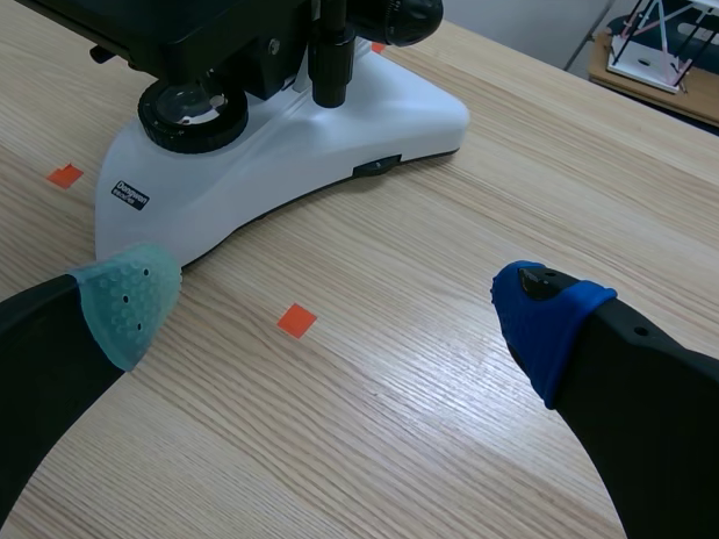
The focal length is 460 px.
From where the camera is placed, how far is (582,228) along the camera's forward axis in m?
0.369

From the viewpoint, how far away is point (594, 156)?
0.415 m

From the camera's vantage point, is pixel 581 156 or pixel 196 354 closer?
pixel 196 354

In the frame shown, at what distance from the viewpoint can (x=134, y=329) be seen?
0.340ft

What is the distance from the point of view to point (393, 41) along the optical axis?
27.4cm

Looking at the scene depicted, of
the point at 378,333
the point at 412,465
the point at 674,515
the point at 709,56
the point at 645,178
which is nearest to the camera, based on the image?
the point at 674,515

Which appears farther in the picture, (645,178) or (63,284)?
(645,178)

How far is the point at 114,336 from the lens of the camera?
0.099 m

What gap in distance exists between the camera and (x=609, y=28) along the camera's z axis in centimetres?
107.1

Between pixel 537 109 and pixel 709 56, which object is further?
pixel 709 56

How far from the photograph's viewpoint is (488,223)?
0.362 metres

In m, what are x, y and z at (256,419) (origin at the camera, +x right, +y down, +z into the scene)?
(-0.061, 0.089, 0.271)

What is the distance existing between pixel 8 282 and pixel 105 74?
0.212 meters

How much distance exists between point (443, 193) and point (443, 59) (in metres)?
0.185

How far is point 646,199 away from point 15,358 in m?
0.452

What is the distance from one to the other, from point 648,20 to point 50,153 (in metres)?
1.200

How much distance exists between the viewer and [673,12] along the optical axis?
947 mm

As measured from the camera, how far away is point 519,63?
1.575 feet

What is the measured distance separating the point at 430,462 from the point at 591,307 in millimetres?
209

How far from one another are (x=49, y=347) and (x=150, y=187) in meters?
0.211

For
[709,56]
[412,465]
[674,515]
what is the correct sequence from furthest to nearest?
1. [709,56]
2. [412,465]
3. [674,515]

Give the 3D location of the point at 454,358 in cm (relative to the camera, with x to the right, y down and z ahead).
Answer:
(6.3, 5.9, 30.2)

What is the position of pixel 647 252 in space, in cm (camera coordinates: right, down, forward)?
(23.6, -1.4, 36.3)
